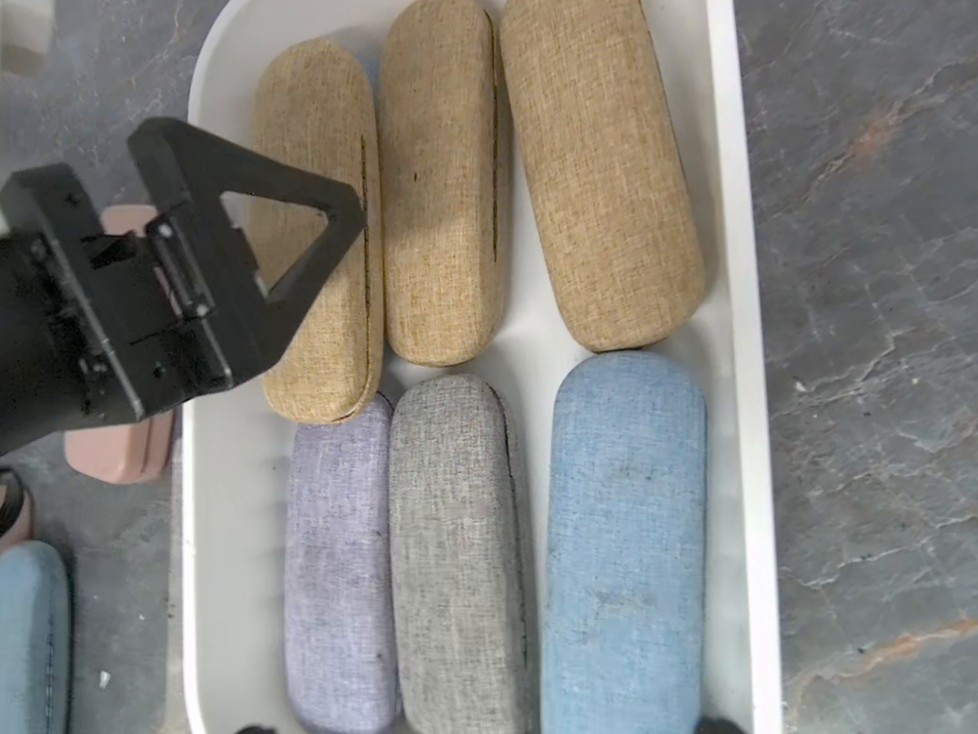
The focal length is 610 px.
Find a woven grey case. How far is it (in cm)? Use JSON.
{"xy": [452, 481], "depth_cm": 25.8}
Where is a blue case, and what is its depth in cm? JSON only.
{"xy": [622, 625], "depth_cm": 22.7}
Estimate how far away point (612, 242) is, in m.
0.235
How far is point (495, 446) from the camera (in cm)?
25.7
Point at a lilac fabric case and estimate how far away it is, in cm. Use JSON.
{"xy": [343, 689], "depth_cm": 27.7}
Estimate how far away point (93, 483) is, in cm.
43.4
